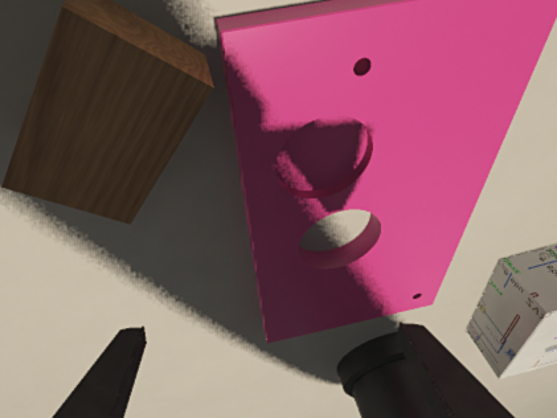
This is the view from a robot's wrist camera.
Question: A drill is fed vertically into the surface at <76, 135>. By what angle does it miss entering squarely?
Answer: 0°.

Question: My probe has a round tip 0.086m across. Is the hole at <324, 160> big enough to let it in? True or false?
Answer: False.

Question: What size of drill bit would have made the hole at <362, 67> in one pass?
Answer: 0.007m.

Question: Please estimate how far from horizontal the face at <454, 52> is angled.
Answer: 0°.

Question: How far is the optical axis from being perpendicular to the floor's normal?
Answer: 44°.

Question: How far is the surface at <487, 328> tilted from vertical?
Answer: 0°.

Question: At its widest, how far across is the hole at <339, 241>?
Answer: 0.045m.

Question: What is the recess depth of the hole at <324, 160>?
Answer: 0.006m.

